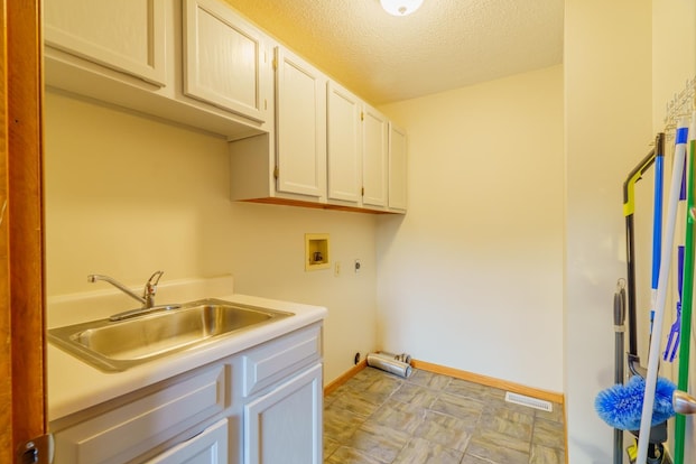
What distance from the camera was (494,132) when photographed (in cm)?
252

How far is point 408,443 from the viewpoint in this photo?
6.14 ft

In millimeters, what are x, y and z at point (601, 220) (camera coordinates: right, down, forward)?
(1169, -55, 1456)

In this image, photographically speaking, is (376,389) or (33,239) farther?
(376,389)

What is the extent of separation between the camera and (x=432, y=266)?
9.21 ft

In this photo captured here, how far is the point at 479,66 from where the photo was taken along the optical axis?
2.31 m

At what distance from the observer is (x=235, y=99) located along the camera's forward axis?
1.38 m

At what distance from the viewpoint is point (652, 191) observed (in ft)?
4.47

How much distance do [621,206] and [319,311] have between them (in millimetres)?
1436

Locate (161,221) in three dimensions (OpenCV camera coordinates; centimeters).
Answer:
(-87, -5, 146)

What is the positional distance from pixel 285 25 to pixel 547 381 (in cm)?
304

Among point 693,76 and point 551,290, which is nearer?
point 693,76

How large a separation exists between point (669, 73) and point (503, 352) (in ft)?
6.75

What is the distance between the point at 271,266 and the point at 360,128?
3.76 ft

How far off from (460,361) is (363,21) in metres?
2.62

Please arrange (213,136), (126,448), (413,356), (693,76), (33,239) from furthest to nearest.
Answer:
(413,356), (213,136), (693,76), (126,448), (33,239)

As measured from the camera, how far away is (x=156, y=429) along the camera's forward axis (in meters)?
0.83

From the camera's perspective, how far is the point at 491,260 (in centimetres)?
256

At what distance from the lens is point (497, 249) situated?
253cm

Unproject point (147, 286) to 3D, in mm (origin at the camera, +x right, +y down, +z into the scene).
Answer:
(-855, 231, 1341)

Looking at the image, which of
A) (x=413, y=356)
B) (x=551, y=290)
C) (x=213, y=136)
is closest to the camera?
(x=213, y=136)

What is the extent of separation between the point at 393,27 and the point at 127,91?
4.79 feet

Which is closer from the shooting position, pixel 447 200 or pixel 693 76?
pixel 693 76
